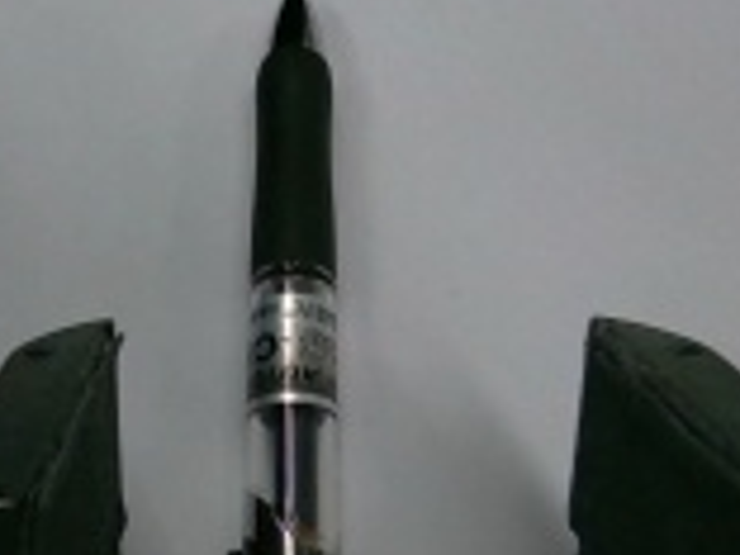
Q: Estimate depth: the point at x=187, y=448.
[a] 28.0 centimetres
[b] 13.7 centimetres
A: [b] 13.7 centimetres
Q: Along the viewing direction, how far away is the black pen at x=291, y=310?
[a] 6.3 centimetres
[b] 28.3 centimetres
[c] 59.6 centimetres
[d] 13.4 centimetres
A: [d] 13.4 centimetres
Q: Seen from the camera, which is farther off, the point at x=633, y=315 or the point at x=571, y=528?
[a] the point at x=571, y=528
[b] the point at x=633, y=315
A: [b] the point at x=633, y=315
